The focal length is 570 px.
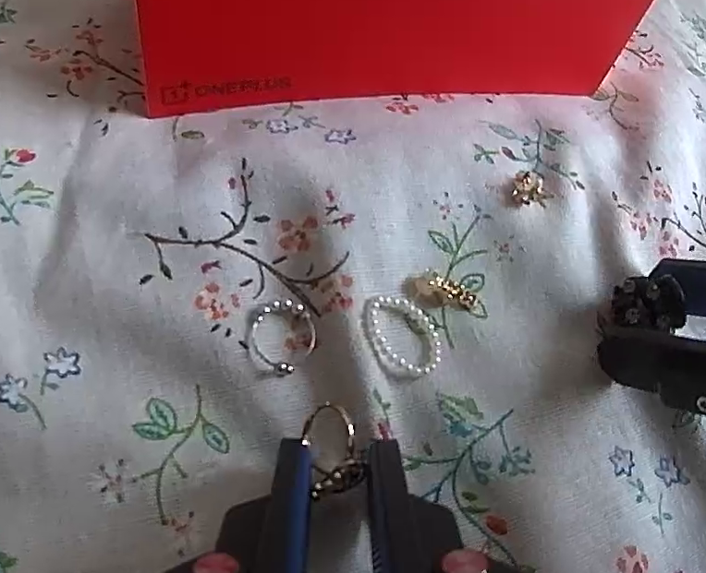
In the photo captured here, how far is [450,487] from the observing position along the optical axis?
127mm

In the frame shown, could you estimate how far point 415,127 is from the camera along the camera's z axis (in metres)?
0.18

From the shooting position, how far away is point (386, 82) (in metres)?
0.18

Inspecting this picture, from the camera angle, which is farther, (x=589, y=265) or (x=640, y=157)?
(x=640, y=157)

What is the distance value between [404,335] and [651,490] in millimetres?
83

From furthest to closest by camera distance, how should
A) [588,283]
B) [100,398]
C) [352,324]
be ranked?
[588,283] > [352,324] > [100,398]

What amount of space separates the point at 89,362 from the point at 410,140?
0.376 feet

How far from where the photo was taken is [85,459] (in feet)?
0.37

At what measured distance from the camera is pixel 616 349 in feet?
0.48

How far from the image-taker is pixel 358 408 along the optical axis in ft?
0.44

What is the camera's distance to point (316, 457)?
0.13 metres

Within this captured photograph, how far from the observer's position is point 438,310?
150 millimetres

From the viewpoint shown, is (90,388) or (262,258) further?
(262,258)

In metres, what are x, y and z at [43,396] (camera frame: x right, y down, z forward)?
(-0.072, 0.025, 0.117)

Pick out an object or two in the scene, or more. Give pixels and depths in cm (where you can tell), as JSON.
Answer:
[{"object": "red box", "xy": [360, 41], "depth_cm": 16.4}, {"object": "gold ring", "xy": [330, 451]}]

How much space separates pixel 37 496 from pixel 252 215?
90 millimetres

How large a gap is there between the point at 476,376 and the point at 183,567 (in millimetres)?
92

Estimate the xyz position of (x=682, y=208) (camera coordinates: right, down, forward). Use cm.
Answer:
(12.3, -3.0, 18.5)
